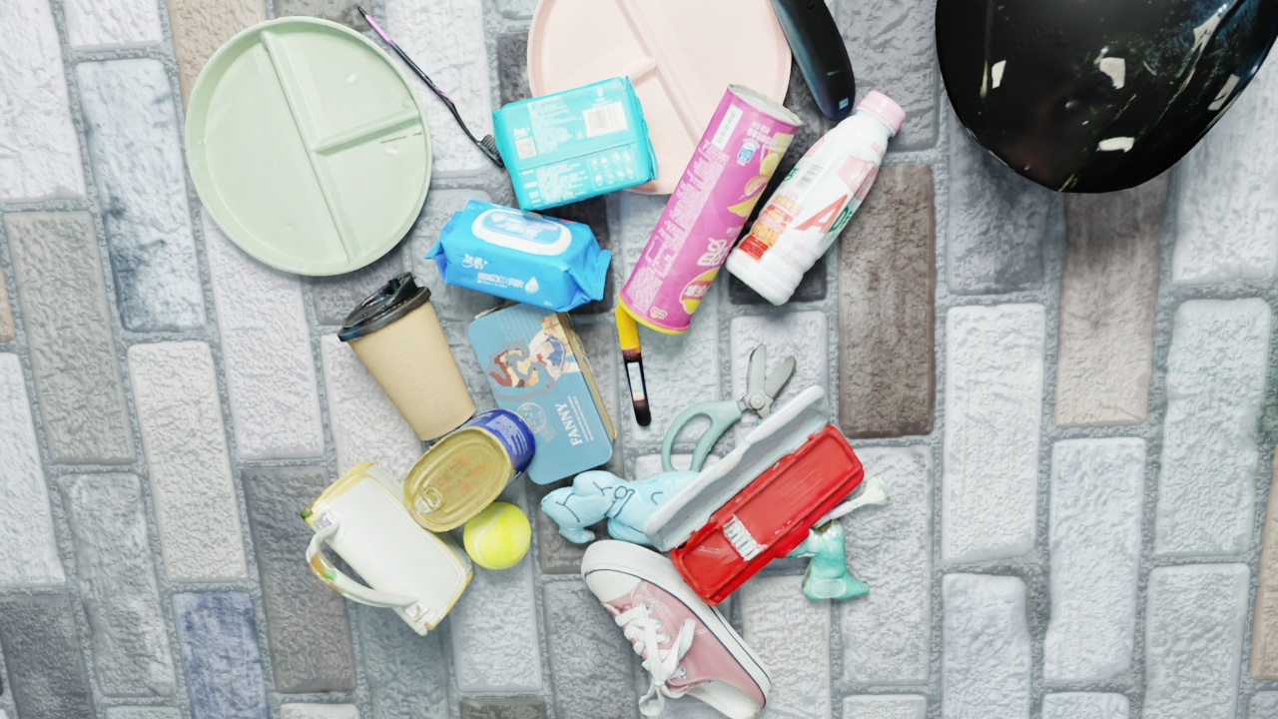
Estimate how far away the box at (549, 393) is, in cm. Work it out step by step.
Edges: (507, 301), (580, 472)
Physical span across the view ≈ 17.5 cm
Span in pixels = √((580 − 507)² + (472 − 301)²) = 186 px
Focal length ≈ 920 px
Distance from the camera = focal length × physical span / span in pixels = 920 × 17.5 / 186 = 86.6 cm
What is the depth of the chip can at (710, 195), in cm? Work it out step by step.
Edges: (770, 99), (648, 327)
Physical span across the view ≈ 22.2 cm
Span in pixels = √((770 − 648)² + (327 − 99)²) = 259 px
Distance from the camera = focal length × physical span / span in pixels = 920 × 22.2 / 259 = 78.9 cm
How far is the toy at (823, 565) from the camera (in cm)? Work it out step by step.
Edges: (811, 528), (841, 599)
Physical span across the view ≈ 7.5 cm
Span in pixels = √((841 − 811)² + (599 − 528)²) = 77 px
Distance from the camera = focal length × physical span / span in pixels = 920 × 7.5 / 77 = 89.6 cm
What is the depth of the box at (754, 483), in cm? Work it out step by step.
Edges: (677, 569), (841, 432)
Physical span across the view ≈ 19.5 cm
Span in pixels = √((841 − 677)² + (569 − 432)²) = 214 px
Distance from the camera = focal length × physical span / span in pixels = 920 × 19.5 / 214 = 83.8 cm
